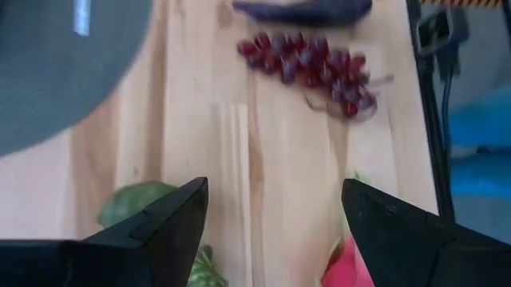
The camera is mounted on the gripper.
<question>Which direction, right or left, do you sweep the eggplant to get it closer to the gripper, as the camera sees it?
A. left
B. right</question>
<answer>A</answer>
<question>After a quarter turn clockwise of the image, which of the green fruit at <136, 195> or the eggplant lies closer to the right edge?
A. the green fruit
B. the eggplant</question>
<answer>B</answer>
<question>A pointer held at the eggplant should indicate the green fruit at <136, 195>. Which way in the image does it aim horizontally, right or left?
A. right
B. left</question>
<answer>B</answer>
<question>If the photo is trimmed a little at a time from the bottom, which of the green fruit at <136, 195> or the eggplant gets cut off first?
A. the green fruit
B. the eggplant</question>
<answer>A</answer>
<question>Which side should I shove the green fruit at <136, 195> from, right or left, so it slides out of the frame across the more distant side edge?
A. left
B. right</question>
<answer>A</answer>
